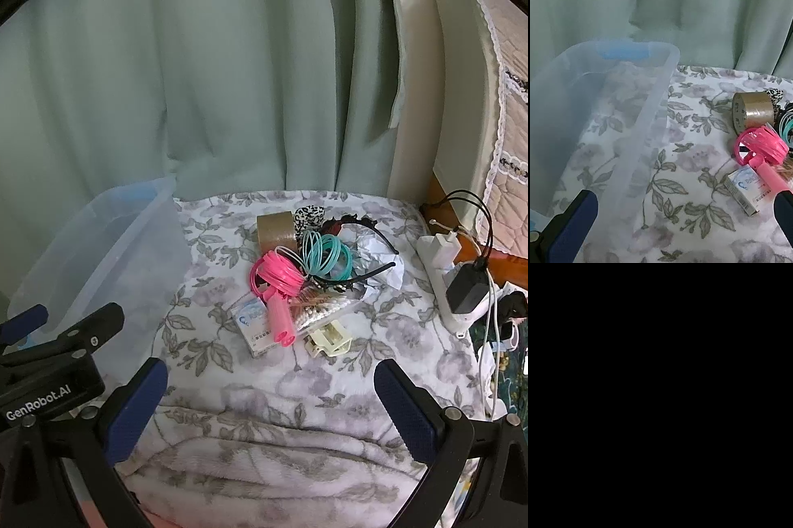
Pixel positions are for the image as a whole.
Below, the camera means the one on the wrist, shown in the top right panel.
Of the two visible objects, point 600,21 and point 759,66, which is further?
point 759,66

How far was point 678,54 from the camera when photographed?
0.940 feet

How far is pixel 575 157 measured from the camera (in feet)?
1.213

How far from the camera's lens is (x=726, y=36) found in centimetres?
46.6

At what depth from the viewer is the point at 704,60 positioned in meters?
0.523

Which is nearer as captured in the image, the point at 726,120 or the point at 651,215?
the point at 651,215

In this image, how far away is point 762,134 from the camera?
29.0cm

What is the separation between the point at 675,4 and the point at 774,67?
30.6cm

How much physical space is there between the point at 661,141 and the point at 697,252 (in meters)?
0.207

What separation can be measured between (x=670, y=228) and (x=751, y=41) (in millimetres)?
439

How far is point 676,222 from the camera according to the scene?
0.279 metres

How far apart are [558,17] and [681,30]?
295 millimetres

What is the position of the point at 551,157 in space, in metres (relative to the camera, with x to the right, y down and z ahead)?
(-0.189, 0.044, 0.321)

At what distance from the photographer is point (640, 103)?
46.2 cm

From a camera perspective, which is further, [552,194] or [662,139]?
[662,139]

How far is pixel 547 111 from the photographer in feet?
0.995

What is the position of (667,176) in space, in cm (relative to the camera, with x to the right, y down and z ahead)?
(0.9, 7.4, 33.4)
